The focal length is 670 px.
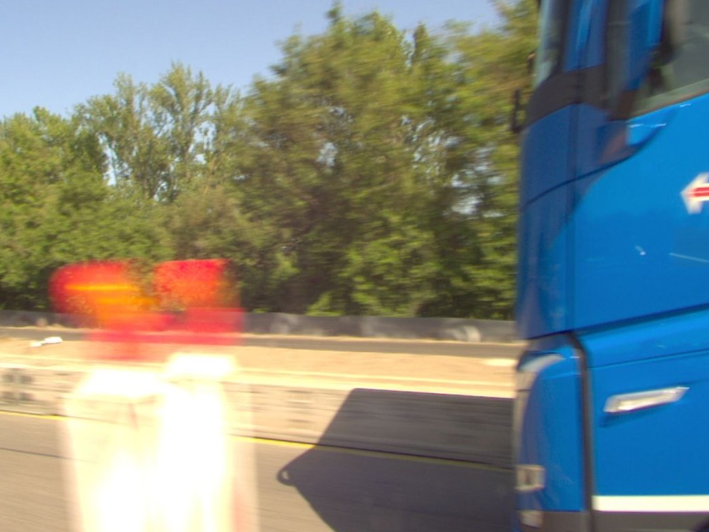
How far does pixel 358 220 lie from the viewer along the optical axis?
1704 cm

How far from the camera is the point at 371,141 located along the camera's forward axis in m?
17.4

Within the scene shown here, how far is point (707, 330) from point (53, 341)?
45.3ft

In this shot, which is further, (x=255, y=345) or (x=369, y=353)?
(x=255, y=345)

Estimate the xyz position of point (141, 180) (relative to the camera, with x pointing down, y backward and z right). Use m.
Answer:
(-7.14, -56.61, -18.48)

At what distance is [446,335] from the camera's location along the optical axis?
50.7ft

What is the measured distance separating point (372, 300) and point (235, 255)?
9627 mm

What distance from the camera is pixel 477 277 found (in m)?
15.9

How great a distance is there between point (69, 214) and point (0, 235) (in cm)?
539

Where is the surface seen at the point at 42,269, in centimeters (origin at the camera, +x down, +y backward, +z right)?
(9, -1977, -968)

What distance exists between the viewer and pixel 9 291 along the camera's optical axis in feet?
76.2

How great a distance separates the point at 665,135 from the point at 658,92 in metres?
0.18

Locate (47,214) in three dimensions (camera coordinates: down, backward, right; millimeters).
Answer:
(-1868, -23539, -11331)

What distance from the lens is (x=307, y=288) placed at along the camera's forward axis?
63.4 feet

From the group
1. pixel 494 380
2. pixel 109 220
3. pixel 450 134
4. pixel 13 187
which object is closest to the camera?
pixel 494 380

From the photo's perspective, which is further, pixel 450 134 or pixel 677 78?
pixel 450 134

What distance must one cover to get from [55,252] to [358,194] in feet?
30.2

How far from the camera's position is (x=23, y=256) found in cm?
2207

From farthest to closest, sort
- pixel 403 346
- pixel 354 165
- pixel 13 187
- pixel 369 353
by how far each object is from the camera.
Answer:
pixel 13 187, pixel 354 165, pixel 403 346, pixel 369 353

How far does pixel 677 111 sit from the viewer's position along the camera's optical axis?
256cm

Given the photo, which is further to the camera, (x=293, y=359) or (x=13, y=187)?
(x=13, y=187)

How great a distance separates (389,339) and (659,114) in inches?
483

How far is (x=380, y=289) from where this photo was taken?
17036 mm
